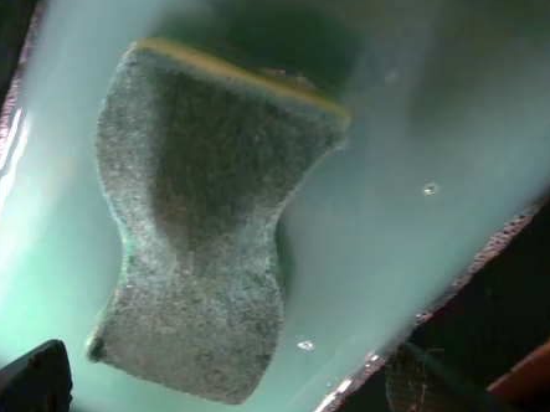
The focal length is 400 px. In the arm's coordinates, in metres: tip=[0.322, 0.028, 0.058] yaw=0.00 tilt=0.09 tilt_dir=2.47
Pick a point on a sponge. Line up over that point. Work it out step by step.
Sponge: pixel (201, 232)
Spot straight below the gripper: (236, 256)
Gap right in the picture ≈ -0.012 m
Gap up in the picture ≈ 0.011 m
Picture right, in the arm's axes = (cos(yaw), sin(yaw)) = (cos(0.00), sin(0.00)) = (1.000, 0.000)
Picture up, in the arm's axes = (-sin(yaw), cos(yaw)) = (0.000, 1.000)
Move = gap right × picture right + gap up × picture up = -0.012 × (1.000, 0.000) + 0.011 × (0.000, 1.000) = (-0.012, 0.011) m
Goal = tip + move = (0.322, 0.028) + (-0.012, 0.011) = (0.310, 0.039) m
Length of the move = √((-0.012)² + 0.011²) = 0.016 m
Already lined up (within 0.02 m)? 0.016 < 0.02, so yes
